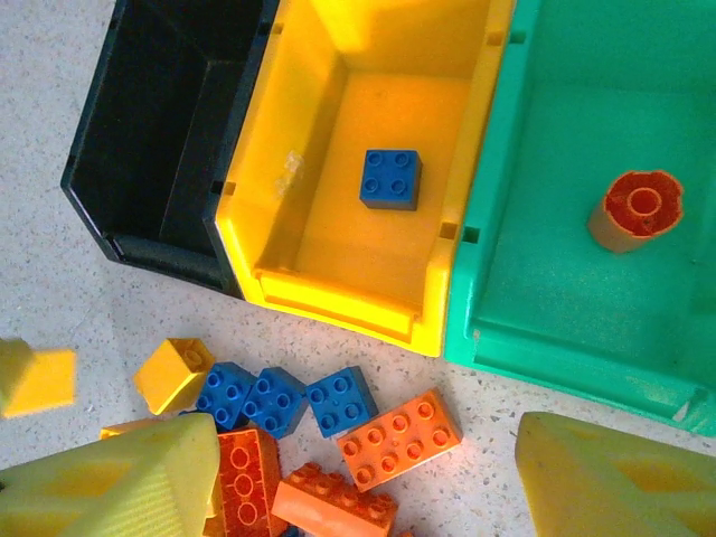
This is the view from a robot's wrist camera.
Judge whether the blue lego at (x=393, y=179) lies more than 10 centimeters away from the camera.
yes
Next: the yellow brick at (x=173, y=374) or the orange brick at (x=398, y=441), which is closer to the camera? Tell me briefly.
Closer: the orange brick
depth of the point at (x=220, y=83)
In centimeters, please. Answer in a sentence.
I'd estimate 33.5 centimeters.
What's the camera depth reading for the point at (x=380, y=435)? In centimeters, please. Answer in a sentence.
The camera is 24.0 centimeters from the point at (x=380, y=435).
Determine whether the point at (x=411, y=432) is positioned at a distance of less than 20 centimeters from the camera.
no
